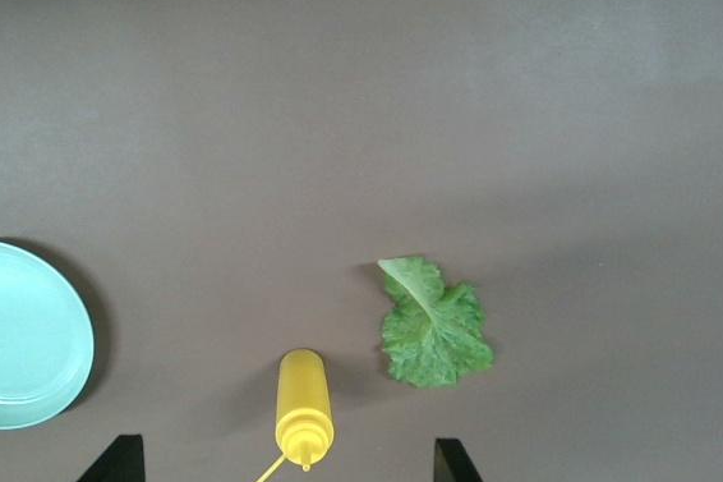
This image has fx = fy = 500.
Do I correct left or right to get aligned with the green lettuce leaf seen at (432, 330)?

Right

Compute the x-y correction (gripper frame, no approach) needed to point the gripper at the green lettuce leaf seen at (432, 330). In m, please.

Right 0.125 m / down 0.045 m

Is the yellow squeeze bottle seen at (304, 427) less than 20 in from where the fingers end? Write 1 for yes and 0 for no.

1

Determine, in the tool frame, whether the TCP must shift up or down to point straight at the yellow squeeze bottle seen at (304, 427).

Down

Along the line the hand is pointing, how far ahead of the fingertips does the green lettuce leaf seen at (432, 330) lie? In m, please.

0.347 m

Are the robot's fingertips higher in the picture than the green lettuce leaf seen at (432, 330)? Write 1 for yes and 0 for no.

0

